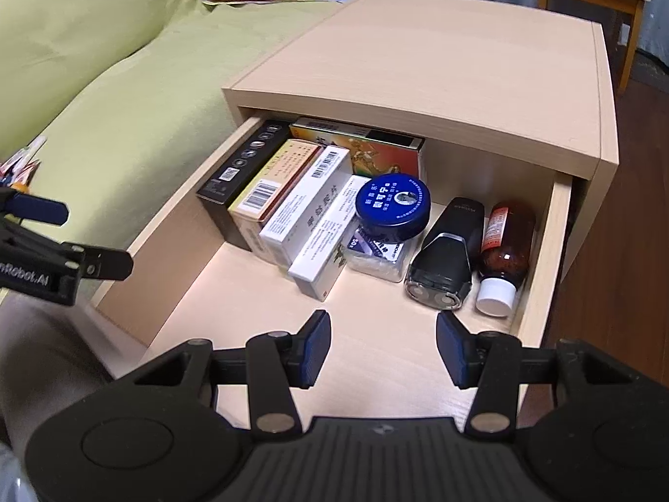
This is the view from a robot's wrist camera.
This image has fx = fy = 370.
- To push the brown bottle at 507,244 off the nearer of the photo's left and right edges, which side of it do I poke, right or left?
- left
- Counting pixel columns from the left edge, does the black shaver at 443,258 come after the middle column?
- yes
